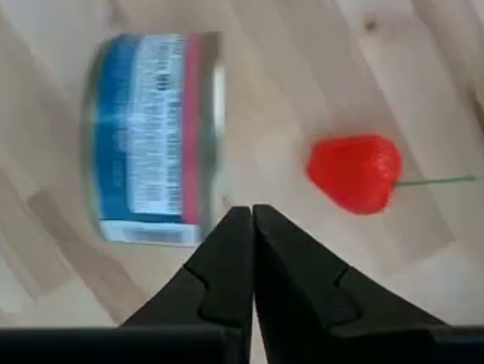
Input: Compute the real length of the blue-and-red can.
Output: 2.9 inches or so.
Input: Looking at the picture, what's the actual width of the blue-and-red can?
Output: Around 1.8 inches, I'd say.
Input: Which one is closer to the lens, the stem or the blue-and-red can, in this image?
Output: The blue-and-red can is closer to the camera.
